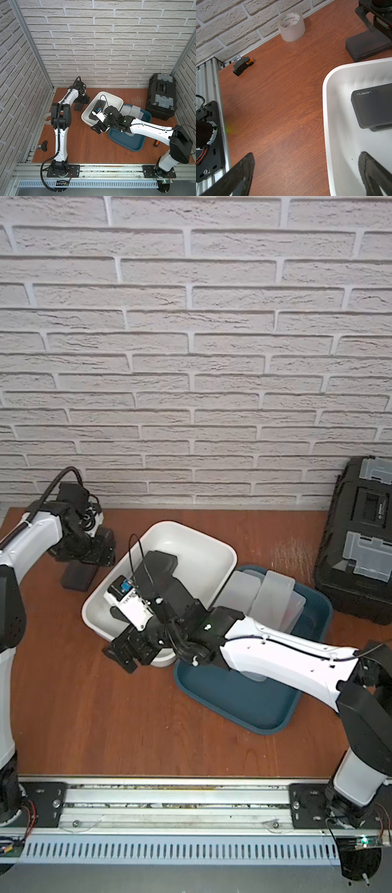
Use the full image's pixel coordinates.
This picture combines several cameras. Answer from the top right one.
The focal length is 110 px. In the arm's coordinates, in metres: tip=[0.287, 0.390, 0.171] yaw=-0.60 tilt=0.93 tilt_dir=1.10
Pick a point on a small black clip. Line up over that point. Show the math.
Small black clip: pixel (242, 65)
Spot straight below the gripper: (321, 156)
Error right in the image: about -0.260 m
Error up in the image: about 0.262 m
Image right, in the arm's axes = (cos(yaw), sin(yaw)) = (cos(-0.60), sin(-0.60)) = (0.825, -0.565)
Image up, in the arm's axes = (-sin(yaw), cos(yaw)) = (0.565, 0.825)
Move = error right * image right + error up * image up = -0.260 * (0.825, -0.565) + 0.262 * (0.565, 0.825) = (-0.066, 0.363) m
New position = tip + move = (0.287, 0.390) + (-0.066, 0.363) = (0.221, 0.753) m
Distance to move = sqrt((-0.066)^2 + 0.363^2) = 0.369 m
Lined up before the move (within 0.02 m)? 0.369 >= 0.02, so no
